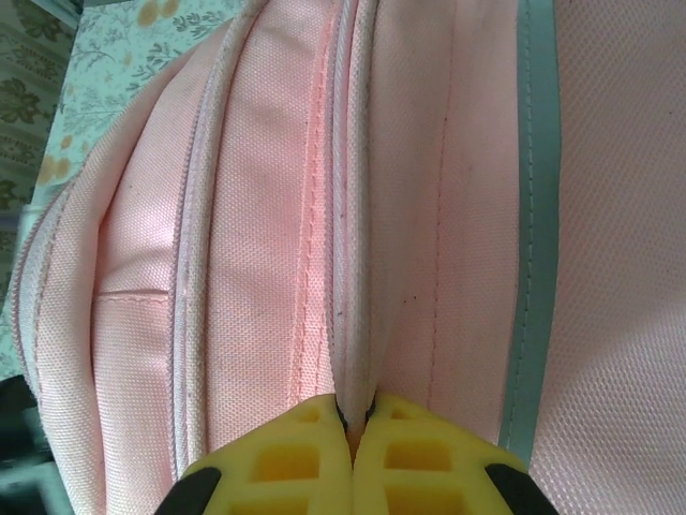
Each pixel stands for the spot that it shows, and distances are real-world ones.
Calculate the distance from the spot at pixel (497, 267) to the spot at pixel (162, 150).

10.2 cm

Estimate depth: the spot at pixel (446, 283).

10.1 cm

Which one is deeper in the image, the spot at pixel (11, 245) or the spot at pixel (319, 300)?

The spot at pixel (11, 245)

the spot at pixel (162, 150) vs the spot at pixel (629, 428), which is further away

The spot at pixel (162, 150)

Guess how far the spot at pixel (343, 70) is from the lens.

9.0 cm

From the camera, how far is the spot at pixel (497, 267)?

9.9 cm

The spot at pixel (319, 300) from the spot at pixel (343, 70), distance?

5.4 cm

